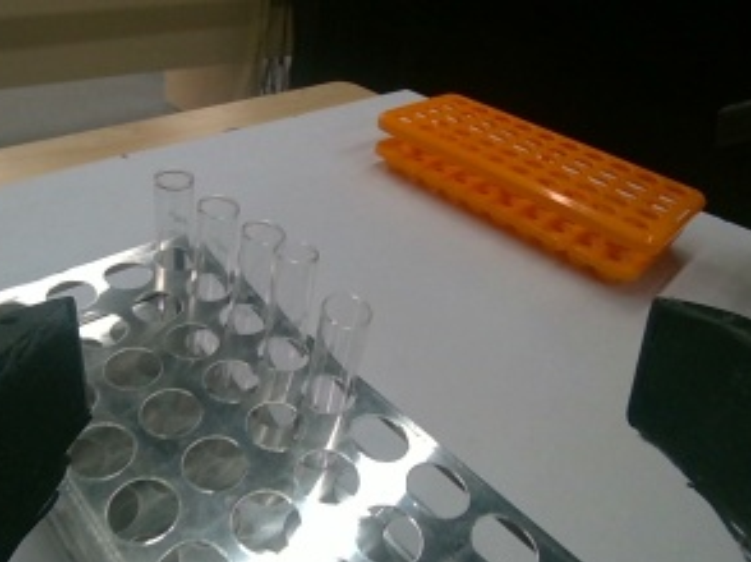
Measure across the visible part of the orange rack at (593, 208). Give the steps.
Actual size ≈ 23.5 cm
Edge pixels: (380, 123), (668, 242)
Size in pixels = √((668 - 380)² + (242 - 123)²) = 312 px
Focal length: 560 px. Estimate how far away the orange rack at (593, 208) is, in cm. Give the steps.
Distance from the camera = focal length × actual size / size in pixels = 560 × 23.5 / 312 = 42.2 cm
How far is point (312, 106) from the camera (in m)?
0.659
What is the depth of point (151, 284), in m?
0.219
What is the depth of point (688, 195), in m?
0.421
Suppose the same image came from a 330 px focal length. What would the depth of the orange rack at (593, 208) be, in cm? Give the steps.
Distance from the camera = focal length × actual size / size in pixels = 330 × 23.5 / 312 = 24.9 cm
